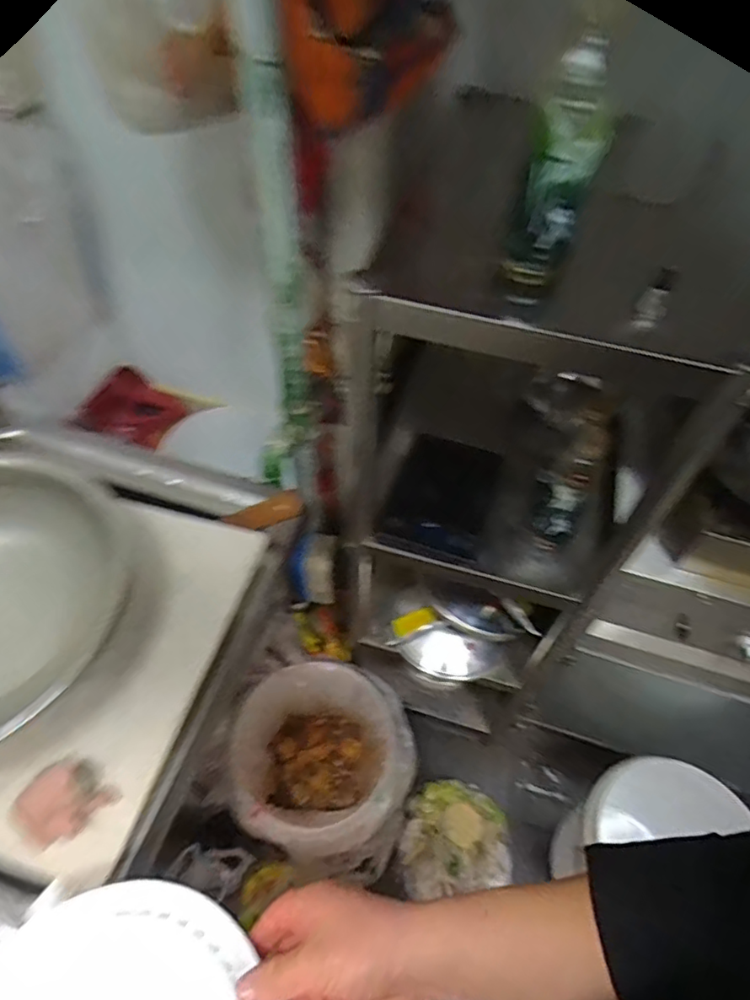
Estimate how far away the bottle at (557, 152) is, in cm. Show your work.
Edge pixels: (598, 31), (528, 307)
Real size: about 25.1 cm
Apparent size = sqrt((598 - 528)^2 + (307 - 31)^2) = 285 px
Focal length: about 570 px
Distance from the camera = focal length * real size / apparent size = 570 * 25.1 / 285 = 50.2 cm
